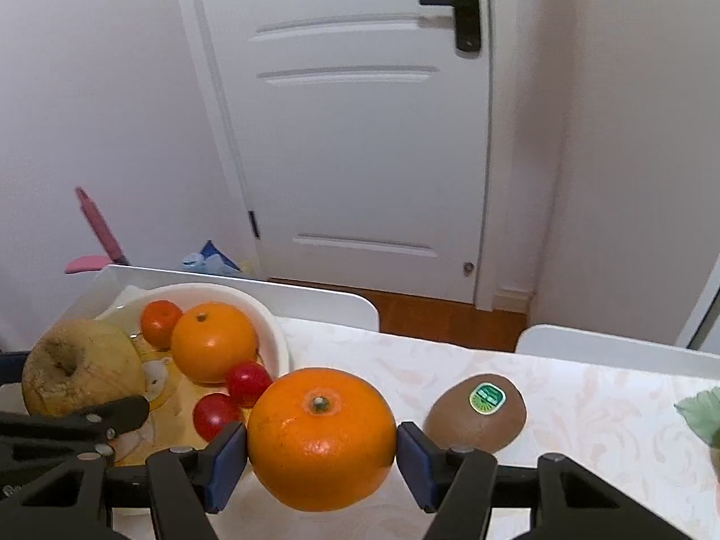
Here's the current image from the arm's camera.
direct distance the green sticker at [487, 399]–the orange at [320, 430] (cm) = 14
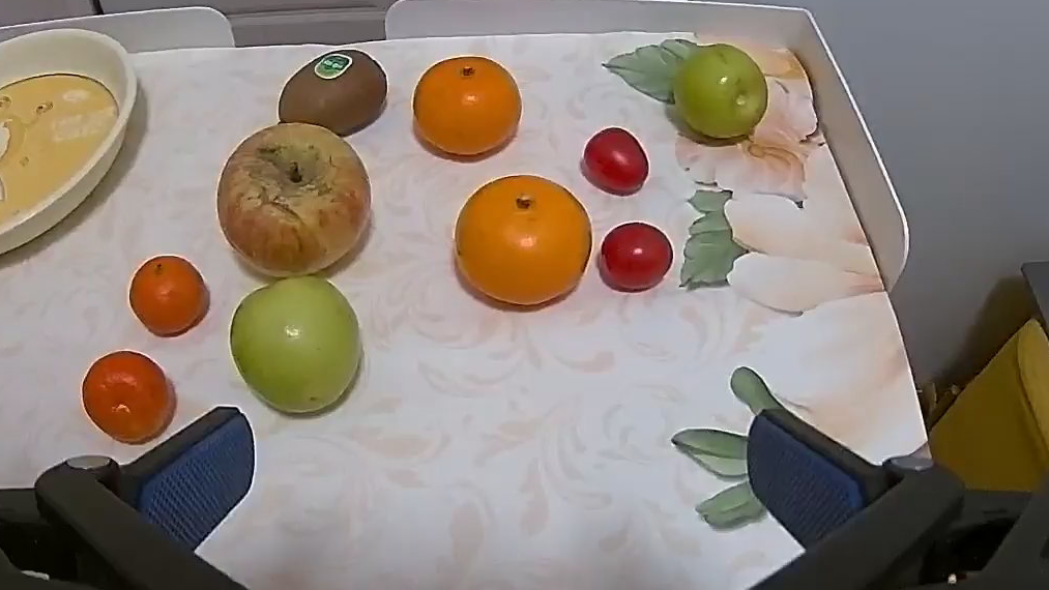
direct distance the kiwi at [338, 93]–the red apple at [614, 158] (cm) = 15
